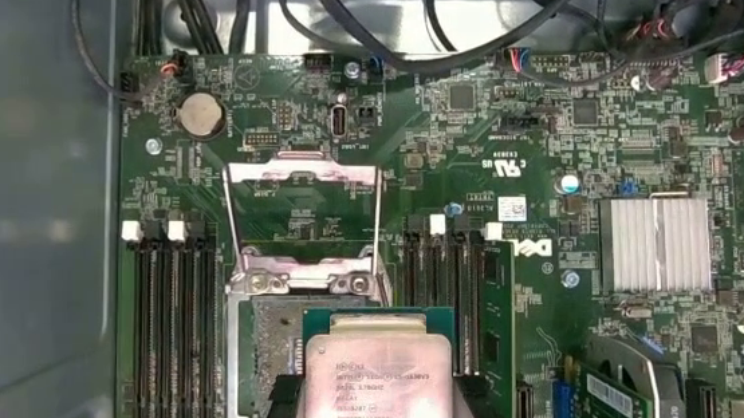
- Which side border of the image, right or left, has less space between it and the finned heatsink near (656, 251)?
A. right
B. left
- A.
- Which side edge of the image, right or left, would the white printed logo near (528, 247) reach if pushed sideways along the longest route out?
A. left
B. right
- A.
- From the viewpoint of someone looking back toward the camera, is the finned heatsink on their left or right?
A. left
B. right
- A.
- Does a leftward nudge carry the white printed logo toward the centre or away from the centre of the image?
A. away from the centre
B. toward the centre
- B.
